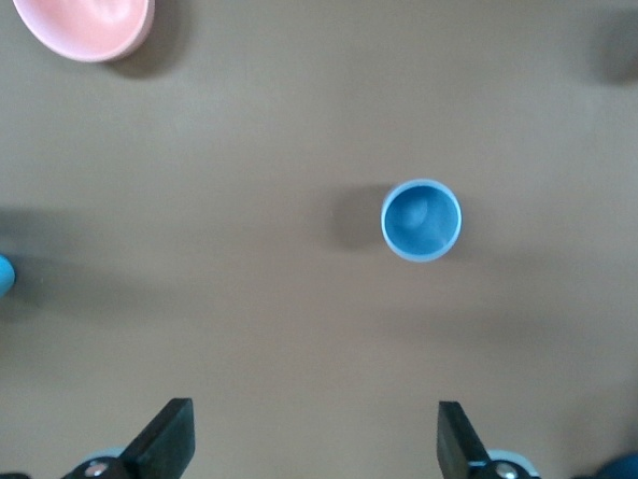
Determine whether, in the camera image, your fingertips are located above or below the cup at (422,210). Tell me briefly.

In the camera image, the fingertips are below the cup at (422,210).

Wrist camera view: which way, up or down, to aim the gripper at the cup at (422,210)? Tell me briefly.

The answer is up.

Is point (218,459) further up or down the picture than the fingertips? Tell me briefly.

In the picture, point (218,459) appears further down.

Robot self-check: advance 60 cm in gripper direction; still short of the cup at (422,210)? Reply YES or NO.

NO

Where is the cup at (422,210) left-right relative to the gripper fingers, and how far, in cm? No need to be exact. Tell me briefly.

Approximately 10 cm to the right.

